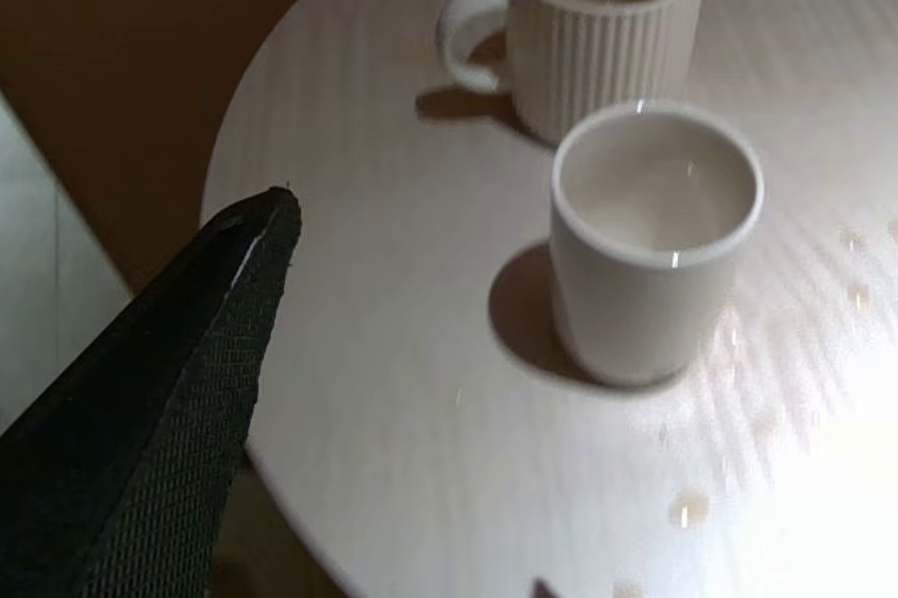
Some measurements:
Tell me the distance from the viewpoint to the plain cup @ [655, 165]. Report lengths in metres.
The plain cup @ [655, 165] lies at roughly 0.341m from the camera.
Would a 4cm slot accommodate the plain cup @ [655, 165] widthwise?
no
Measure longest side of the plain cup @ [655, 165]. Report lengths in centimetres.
The estimate for the length of the plain cup @ [655, 165] is 11.4cm.
